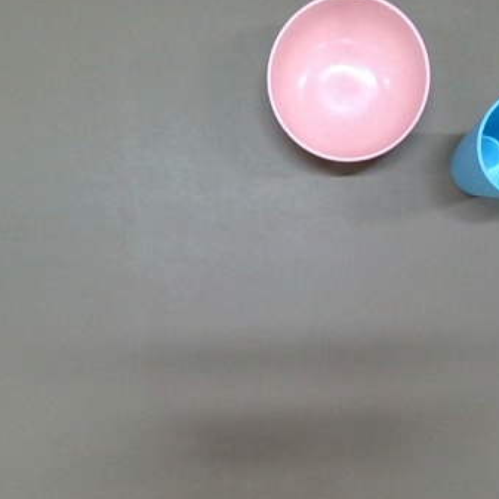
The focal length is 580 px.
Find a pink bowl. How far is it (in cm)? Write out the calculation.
Location: (350, 65)
Endpoints: (267, 76), (428, 76)
Size in the image = 428 − 267 = 161 px
True size ≈ 13.5 cm
Depth = focal length × true size / size in the image = 580 × 13.5 / 161 = 48.6 cm
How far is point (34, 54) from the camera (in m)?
0.522
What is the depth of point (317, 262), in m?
0.545
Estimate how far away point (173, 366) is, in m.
0.557
